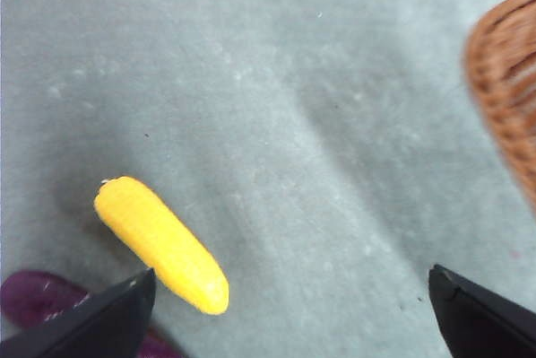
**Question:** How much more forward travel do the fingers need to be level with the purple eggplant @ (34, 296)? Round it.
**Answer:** 5 inches in the pointing direction.

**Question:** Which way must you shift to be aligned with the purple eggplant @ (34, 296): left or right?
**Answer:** The answer is left.

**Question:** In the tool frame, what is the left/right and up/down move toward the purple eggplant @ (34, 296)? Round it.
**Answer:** The gripper should go 7 inches to the left and 3 inches down.

